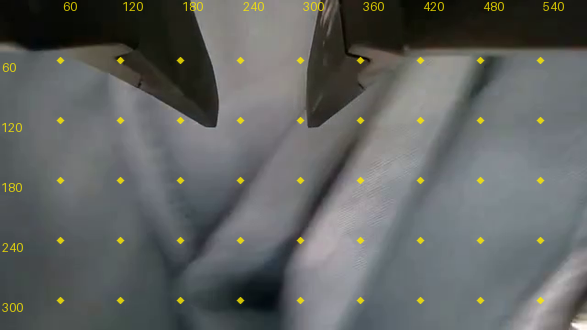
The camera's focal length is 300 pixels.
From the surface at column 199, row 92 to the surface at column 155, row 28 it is one inch.
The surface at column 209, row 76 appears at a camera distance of four inches.
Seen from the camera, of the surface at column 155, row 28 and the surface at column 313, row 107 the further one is the surface at column 313, row 107.
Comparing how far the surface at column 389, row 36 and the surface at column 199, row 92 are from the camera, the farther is the surface at column 199, row 92.
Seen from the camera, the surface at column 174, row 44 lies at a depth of three inches.
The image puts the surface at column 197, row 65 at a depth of three inches.
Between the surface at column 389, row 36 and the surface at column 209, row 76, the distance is three inches.
